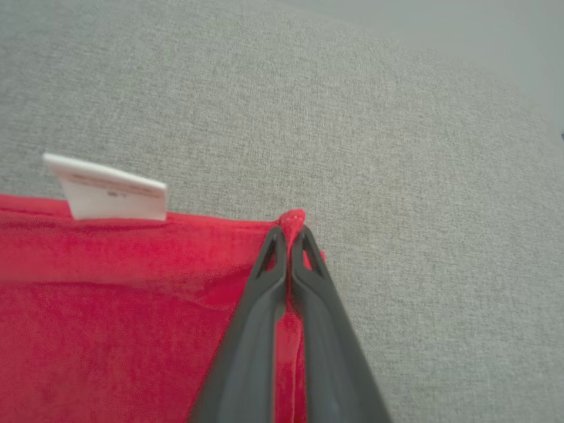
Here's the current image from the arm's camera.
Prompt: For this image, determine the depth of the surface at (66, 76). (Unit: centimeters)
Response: 15.0 cm.

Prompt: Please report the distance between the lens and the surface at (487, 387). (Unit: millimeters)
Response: 151 mm.

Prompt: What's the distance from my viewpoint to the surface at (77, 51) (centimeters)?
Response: 15.9 cm.

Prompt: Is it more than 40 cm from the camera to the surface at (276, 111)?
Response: No.

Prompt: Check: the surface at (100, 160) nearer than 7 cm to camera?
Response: No.

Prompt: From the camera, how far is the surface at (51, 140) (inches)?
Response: 5.3 in.

